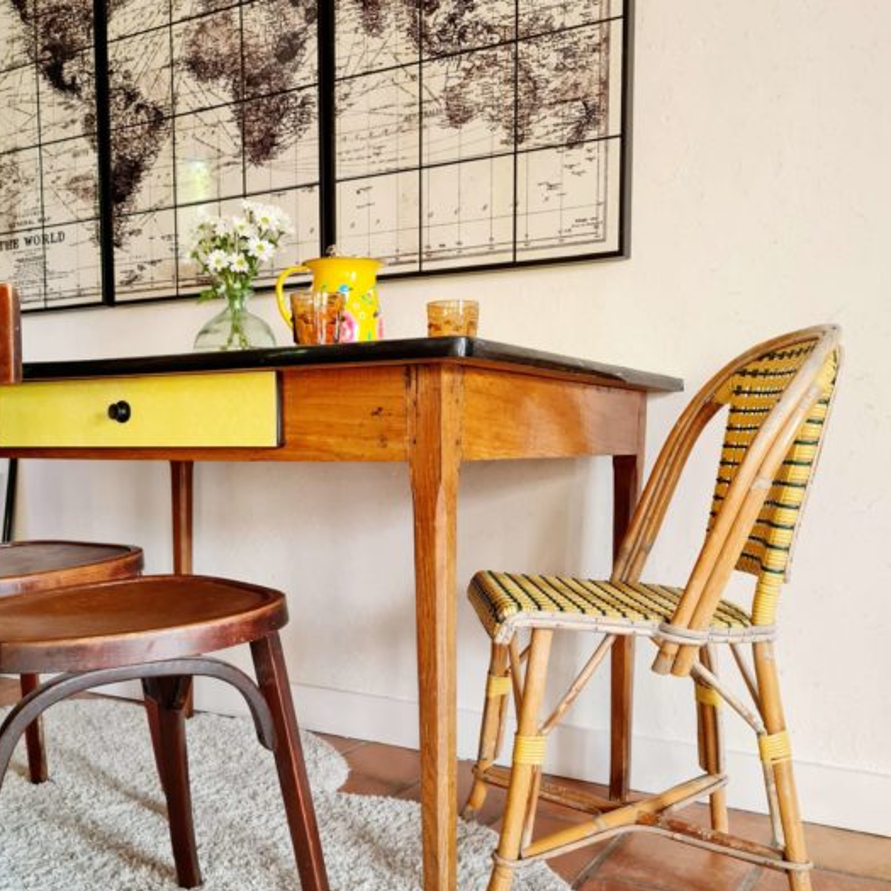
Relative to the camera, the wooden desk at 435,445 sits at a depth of 6.4 feet.
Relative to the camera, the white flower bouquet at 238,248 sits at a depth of 8.8 feet.
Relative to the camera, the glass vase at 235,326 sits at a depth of 8.9 feet.
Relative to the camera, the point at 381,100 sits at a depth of 9.6 feet.
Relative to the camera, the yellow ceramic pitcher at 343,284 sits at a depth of 8.3 feet.
